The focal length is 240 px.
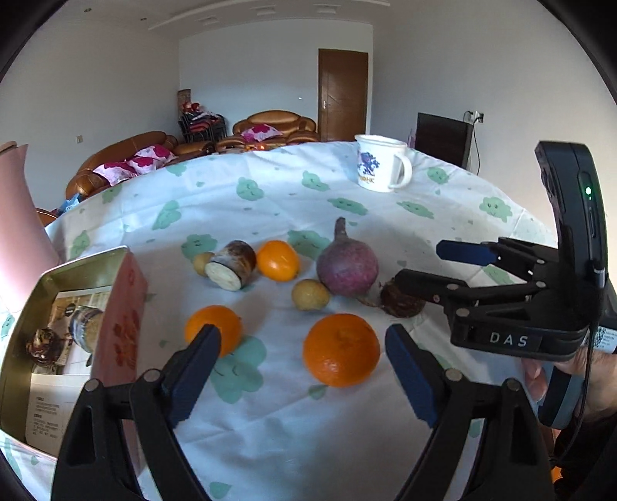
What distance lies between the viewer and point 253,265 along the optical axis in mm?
206

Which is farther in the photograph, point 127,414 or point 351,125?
point 351,125

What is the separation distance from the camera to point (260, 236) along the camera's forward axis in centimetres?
27.5

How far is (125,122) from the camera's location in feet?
6.819

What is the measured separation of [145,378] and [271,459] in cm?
8.5

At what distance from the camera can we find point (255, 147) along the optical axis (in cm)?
200.1

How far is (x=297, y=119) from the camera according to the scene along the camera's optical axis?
3.318 meters

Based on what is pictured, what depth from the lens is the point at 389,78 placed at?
2.502 meters

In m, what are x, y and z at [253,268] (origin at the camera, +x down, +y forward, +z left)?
(0.004, 0.206, 0.043)

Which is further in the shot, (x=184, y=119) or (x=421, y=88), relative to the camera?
(x=184, y=119)

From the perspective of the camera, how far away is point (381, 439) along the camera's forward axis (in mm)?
104

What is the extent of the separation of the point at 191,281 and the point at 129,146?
3.133 m

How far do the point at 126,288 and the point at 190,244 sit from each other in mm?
111

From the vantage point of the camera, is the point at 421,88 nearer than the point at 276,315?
No

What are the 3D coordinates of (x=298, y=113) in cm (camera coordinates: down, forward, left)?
(-267.1, 357.0, 5.9)

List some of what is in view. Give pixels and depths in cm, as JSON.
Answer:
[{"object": "large round orange", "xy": [341, 348], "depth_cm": 12.3}, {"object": "pink rectangular tin", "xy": [123, 308], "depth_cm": 14.3}]

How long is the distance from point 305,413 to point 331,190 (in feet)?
1.179

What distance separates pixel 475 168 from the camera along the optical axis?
113.0cm
